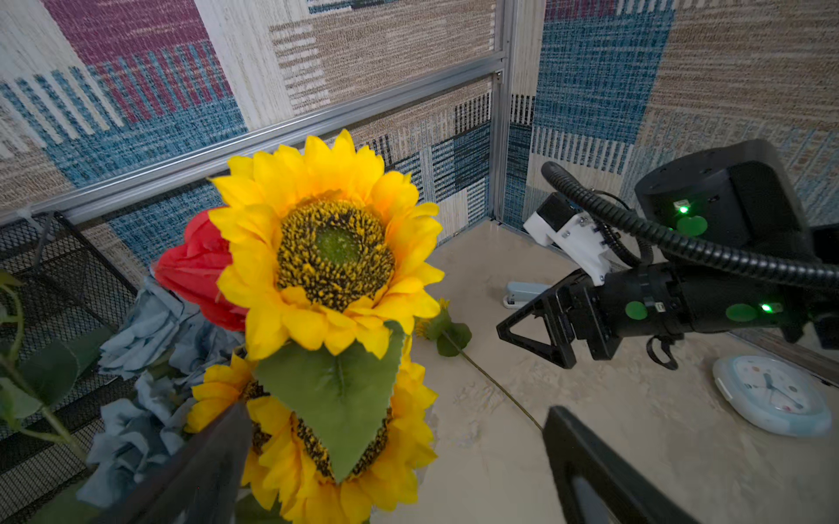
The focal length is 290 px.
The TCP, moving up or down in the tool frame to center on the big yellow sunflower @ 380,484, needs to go 70 mm down.
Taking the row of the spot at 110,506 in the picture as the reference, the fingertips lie above it.
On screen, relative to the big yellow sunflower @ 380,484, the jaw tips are higher.
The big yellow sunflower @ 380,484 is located 73 mm from the end effector's fingertips.
